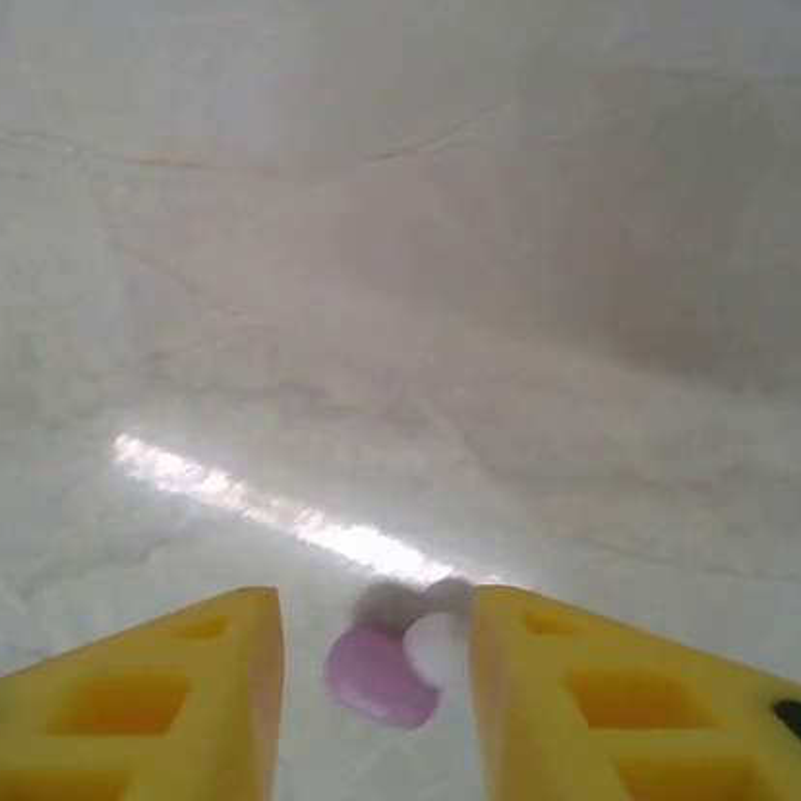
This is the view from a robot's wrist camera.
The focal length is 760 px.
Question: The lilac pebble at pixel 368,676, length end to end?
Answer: approx. 22 millimeters

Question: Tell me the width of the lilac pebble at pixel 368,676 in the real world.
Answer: approx. 14 millimeters

